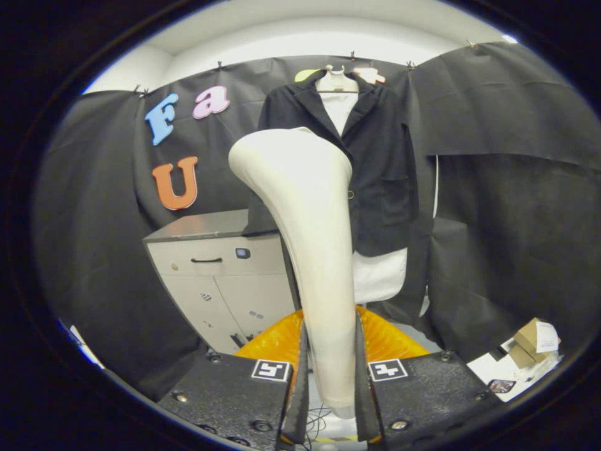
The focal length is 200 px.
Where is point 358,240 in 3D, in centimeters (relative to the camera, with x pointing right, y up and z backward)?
(15.9, -4.7, -53.9)

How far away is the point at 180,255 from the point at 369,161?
0.665m

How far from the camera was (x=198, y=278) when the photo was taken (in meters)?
0.608

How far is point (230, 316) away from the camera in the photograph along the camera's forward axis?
26.84 inches

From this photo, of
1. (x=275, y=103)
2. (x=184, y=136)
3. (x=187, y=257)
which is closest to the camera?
(x=275, y=103)

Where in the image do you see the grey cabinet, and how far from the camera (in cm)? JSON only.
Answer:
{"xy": [221, 269], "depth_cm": 60.0}

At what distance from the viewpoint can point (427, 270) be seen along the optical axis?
1087 mm

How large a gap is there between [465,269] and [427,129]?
2.977 ft

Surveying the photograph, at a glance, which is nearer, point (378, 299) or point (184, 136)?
point (378, 299)

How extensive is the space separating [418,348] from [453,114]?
1.060 m

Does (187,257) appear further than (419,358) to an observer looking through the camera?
Yes

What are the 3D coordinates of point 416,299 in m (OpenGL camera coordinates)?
(0.793, -0.600, -1.152)

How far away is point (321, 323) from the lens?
100 mm

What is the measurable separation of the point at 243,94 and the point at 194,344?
5.406 ft

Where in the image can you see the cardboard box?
(533, 341)

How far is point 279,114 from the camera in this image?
1.572 ft

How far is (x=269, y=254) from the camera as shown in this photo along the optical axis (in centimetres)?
58.9

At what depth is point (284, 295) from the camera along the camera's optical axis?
2.139ft

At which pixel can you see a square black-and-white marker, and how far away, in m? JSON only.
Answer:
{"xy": [270, 371], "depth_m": 0.058}

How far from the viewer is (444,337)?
856 mm
